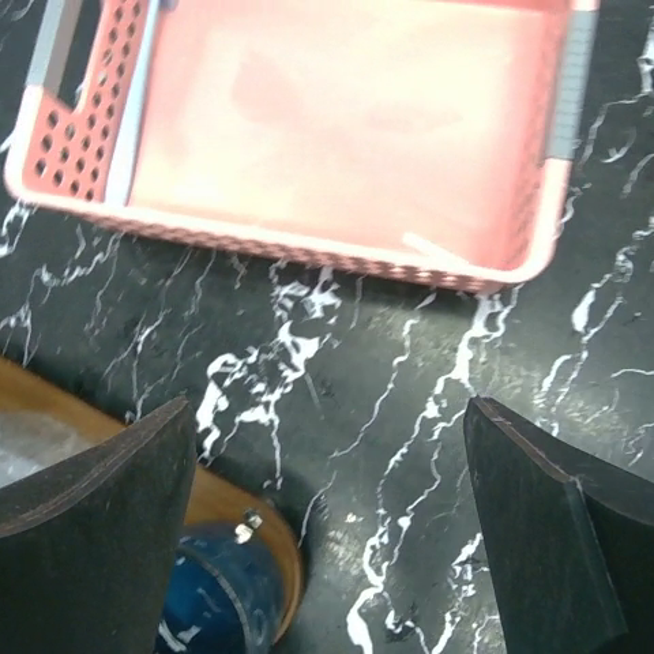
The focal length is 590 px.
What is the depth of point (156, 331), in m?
0.391
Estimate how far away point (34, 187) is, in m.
0.334
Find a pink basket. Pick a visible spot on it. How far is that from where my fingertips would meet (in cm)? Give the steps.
Where the fingertips would meet: pixel (307, 403), depth ≈ 14.9 cm
Pink basket: pixel (339, 135), depth ≈ 38.8 cm
Forward = object depth - fingertip depth = 38.8 - 14.9 = 23.9 cm
Right of the fingertips ≈ 0.9 cm
Down from the fingertips ≈ -14.7 cm
Straight-line distance = √(forward² + right² + down²) = √(23.9² + 0.9² + (-14.7)²) = 28.1 cm
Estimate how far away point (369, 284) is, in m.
0.376
